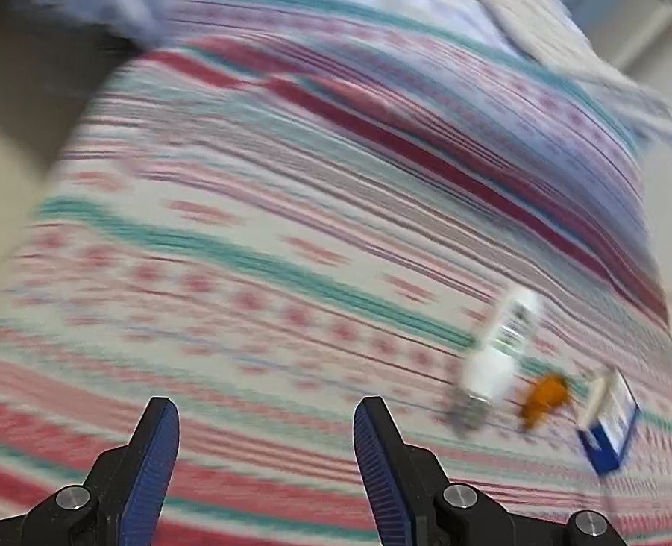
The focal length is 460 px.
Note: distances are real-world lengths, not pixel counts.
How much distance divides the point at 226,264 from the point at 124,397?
0.302 feet

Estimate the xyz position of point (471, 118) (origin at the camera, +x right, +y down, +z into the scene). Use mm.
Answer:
(109, -120, 337)

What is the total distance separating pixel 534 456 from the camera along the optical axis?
287 mm

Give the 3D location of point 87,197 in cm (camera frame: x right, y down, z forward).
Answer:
(-13.7, -4.4, 22.6)

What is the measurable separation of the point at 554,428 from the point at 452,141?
0.24 meters

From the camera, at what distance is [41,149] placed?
0.57 metres

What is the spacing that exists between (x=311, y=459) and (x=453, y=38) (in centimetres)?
34.8

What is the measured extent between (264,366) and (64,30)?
2.877 feet

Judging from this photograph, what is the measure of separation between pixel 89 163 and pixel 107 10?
11.61 inches

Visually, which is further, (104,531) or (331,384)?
(331,384)

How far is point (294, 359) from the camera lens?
0.767 feet

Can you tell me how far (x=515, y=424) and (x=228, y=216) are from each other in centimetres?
23.7

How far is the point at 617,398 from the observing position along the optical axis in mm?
347

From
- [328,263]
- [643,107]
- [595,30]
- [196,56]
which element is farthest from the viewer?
[595,30]

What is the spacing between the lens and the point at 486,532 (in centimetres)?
6.8

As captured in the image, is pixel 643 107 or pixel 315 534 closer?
pixel 315 534

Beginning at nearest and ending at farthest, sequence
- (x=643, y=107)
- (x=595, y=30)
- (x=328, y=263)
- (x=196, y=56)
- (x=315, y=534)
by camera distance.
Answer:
1. (x=315, y=534)
2. (x=328, y=263)
3. (x=196, y=56)
4. (x=643, y=107)
5. (x=595, y=30)

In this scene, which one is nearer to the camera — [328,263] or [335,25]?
[328,263]

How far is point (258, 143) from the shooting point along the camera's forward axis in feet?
0.99

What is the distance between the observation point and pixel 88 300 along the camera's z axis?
0.20 m

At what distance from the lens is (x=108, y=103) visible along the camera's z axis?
27.6cm

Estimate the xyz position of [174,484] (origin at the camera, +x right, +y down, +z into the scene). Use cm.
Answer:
(-6.8, 9.1, 17.3)

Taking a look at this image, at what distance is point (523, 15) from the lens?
0.44 metres
